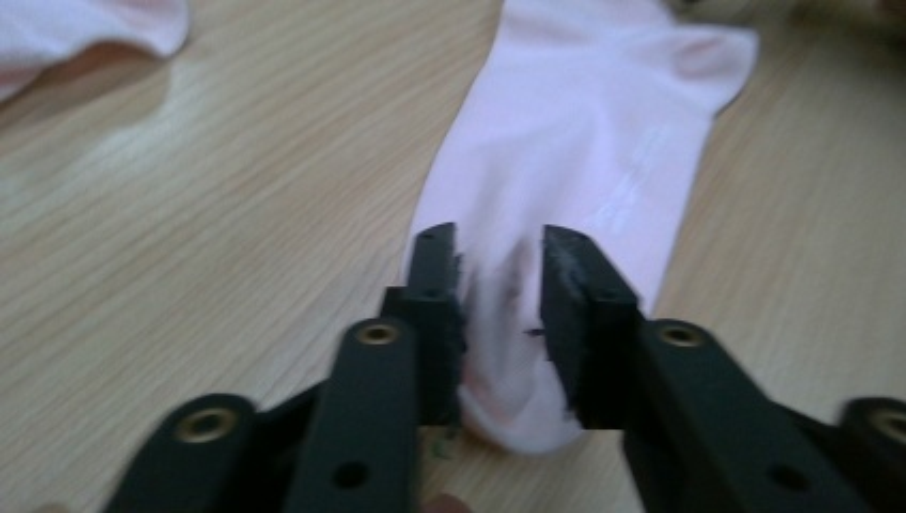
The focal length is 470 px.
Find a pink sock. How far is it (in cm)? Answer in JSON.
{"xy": [605, 84], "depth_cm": 16.2}
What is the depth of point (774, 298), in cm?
13.4
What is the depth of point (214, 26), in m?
0.16
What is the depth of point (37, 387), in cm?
9.4
